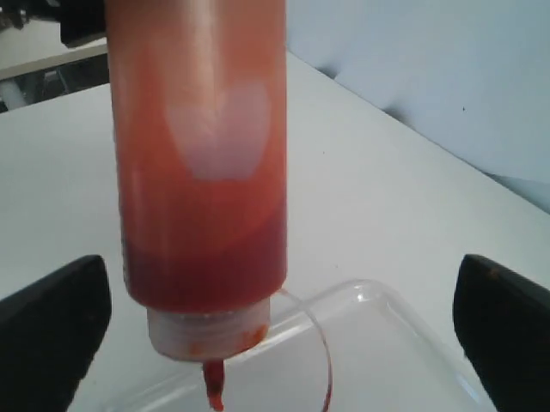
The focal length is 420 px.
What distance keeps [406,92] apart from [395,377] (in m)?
0.38

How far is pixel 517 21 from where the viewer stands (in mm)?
370

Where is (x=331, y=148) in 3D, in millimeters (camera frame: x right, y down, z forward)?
(77, -55, 577)

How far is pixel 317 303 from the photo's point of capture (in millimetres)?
367

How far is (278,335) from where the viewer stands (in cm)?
34.8

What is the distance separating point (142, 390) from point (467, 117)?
0.42m

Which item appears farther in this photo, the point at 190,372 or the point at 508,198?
the point at 508,198

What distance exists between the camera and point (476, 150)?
0.48m

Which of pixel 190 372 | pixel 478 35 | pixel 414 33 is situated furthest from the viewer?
pixel 414 33

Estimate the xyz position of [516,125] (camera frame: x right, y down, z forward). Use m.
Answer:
(0.237, -0.061, 0.420)

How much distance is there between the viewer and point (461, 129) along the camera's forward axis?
49.3 cm

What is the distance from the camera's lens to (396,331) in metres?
0.34

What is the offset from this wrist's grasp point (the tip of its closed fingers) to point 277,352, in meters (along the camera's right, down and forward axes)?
(0.000, 0.096, 0.217)

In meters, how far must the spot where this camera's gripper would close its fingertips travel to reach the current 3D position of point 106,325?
0.05

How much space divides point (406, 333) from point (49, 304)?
0.30m

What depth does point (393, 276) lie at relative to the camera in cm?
38.3

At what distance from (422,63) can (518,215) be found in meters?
0.21

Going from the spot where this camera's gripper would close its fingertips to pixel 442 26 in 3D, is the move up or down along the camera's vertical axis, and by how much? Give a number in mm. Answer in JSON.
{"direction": "up", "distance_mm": 207}

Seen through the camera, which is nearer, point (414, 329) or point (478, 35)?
point (414, 329)

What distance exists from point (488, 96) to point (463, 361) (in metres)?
0.27

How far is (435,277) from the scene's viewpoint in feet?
1.24

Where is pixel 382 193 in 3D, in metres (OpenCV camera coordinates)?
(0.123, 0.006, 0.482)

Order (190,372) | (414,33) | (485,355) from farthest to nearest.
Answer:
1. (414,33)
2. (190,372)
3. (485,355)

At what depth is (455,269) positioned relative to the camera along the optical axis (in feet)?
1.25

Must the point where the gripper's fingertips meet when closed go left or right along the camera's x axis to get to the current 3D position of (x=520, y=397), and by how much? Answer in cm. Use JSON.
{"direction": "right", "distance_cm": 5.2}

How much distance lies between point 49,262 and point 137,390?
209 millimetres

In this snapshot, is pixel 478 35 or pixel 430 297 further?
pixel 478 35
